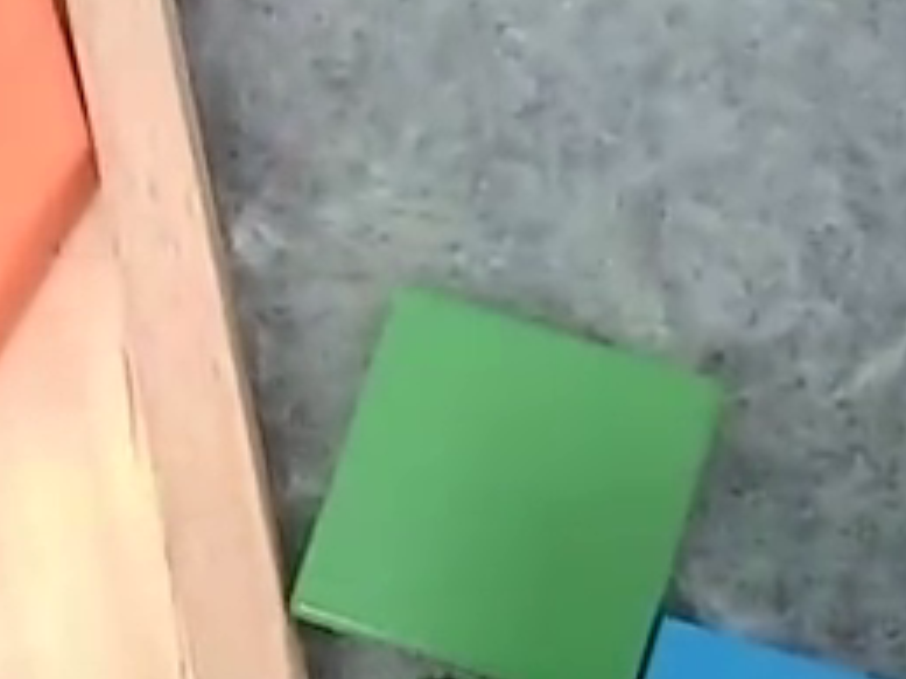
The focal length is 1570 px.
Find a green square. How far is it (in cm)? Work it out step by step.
Pixel: (522, 463)
Edge pixels: (343, 446), (676, 552)
Size in pixels = √((676 - 343)² + (552 - 446)²) = 349 px
Real size ≈ 3.6 cm
Depth = focal length · real size / size in pixels = 1570 · 3.6 / 349 = 16.2 cm
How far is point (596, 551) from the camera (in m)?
0.16
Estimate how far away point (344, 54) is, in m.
0.17
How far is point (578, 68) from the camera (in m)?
0.18
